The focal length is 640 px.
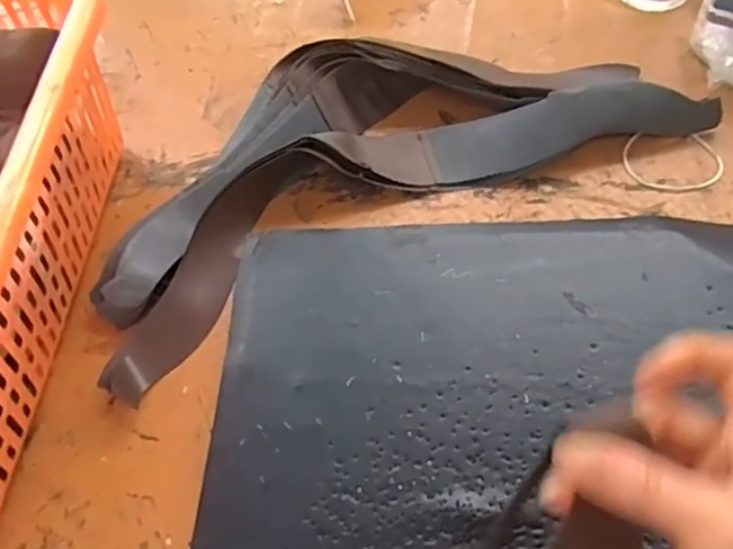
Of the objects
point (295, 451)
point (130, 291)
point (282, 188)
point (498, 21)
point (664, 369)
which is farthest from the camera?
point (498, 21)

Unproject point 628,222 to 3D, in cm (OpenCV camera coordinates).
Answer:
(19.5, -3.9, 47.5)

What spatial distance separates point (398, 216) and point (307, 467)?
0.216 m

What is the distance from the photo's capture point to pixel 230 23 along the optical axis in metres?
0.688

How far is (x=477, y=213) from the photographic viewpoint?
0.513 meters

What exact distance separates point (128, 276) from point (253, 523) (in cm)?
20.6

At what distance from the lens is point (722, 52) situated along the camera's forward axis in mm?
541

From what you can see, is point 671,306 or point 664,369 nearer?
point 664,369

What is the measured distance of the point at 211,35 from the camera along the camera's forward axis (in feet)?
2.228

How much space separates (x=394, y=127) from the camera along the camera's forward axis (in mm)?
586

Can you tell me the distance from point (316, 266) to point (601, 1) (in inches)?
16.66

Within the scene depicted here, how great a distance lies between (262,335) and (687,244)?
12.16 inches

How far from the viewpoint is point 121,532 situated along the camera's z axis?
1.358ft

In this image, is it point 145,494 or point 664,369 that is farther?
point 145,494

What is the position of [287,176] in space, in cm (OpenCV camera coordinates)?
(-6.7, -8.5, 55.2)

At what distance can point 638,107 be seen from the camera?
51.3cm

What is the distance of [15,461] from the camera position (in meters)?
0.437

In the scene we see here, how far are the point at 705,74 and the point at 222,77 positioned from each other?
453mm

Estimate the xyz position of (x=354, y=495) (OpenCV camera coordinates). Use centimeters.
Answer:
(-0.7, 13.3, 38.9)

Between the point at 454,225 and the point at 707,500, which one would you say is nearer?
the point at 707,500

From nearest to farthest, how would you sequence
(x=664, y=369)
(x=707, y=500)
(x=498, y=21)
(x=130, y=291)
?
1. (x=707, y=500)
2. (x=664, y=369)
3. (x=130, y=291)
4. (x=498, y=21)

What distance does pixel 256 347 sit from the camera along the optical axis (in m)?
0.454

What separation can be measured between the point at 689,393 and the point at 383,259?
0.247 metres
